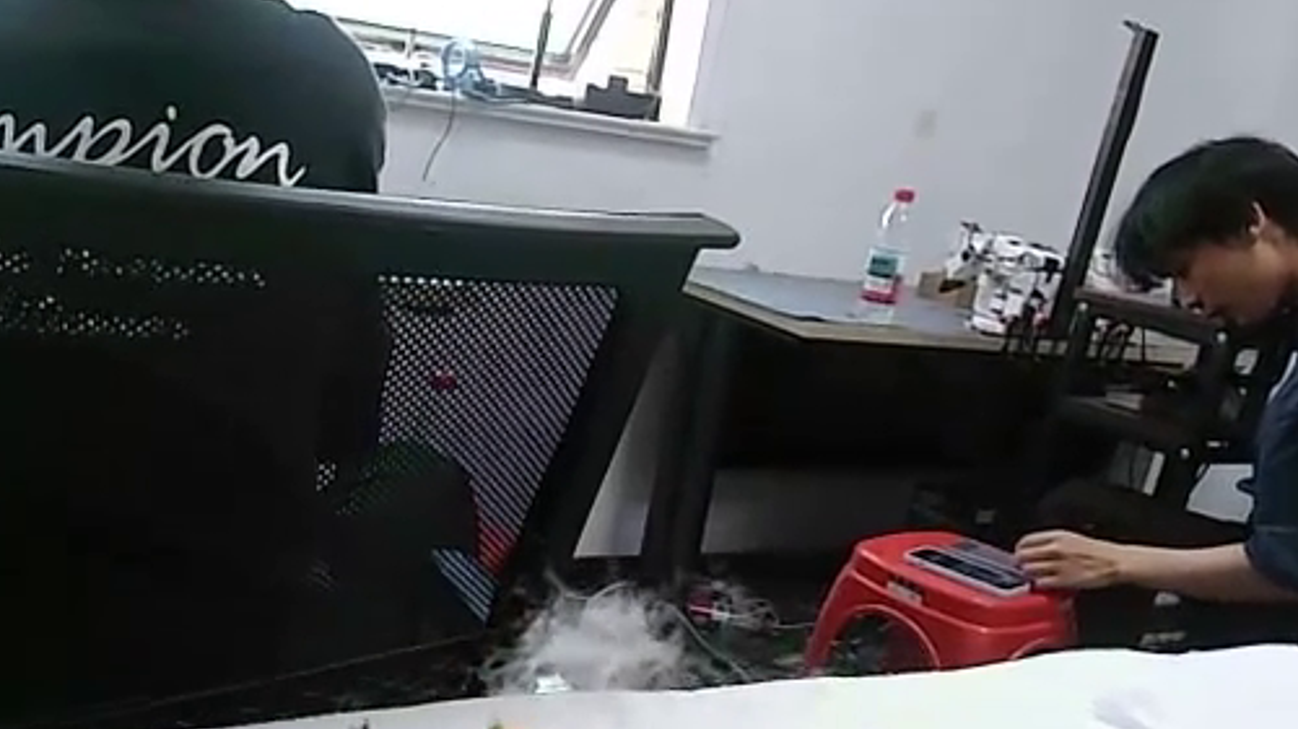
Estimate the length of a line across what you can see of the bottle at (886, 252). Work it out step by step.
Physical span ≈ 17.3 cm
Endpoints: (879, 301), (897, 191)
Span in pixels = √((897 − 879)² + (301 − 191)²) = 111 px
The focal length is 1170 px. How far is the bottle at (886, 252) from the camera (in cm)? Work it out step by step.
Distance from the camera = focal length × physical span / span in pixels = 1170 × 17.3 / 111 = 182.4 cm
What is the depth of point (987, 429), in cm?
250.5
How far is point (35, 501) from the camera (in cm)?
49.8
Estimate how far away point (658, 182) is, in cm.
218.1
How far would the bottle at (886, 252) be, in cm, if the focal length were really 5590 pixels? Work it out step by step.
Distance from the camera = focal length × physical span / span in pixels = 5590 × 17.3 / 111 = 871.2 cm
